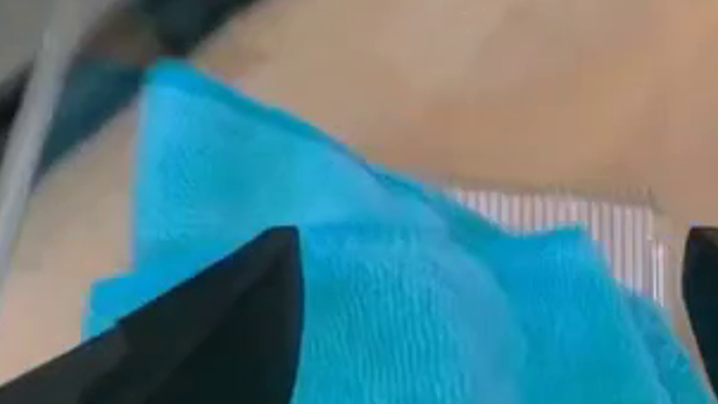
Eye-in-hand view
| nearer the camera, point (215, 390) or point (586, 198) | Point (215, 390) |
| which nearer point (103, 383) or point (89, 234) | Point (103, 383) |
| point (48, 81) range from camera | 24.4 cm |
